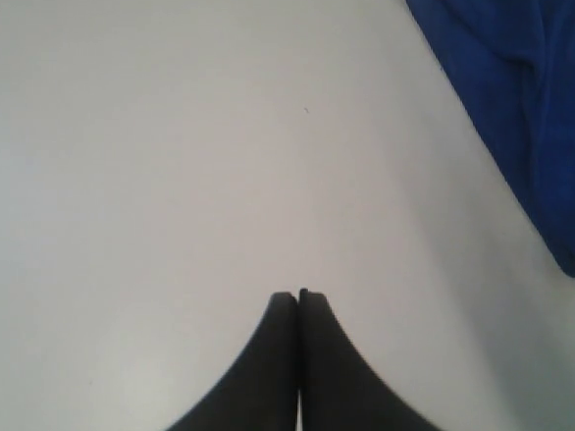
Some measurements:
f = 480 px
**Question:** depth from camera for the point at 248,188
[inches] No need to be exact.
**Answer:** 16 in.

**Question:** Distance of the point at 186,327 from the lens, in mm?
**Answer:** 369 mm.

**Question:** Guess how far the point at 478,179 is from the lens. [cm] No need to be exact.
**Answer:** 40 cm.

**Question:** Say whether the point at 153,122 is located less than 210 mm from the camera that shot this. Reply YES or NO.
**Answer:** NO.

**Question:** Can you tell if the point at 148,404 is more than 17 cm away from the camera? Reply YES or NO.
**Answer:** YES.

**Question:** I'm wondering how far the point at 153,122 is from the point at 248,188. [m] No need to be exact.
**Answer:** 0.12 m.

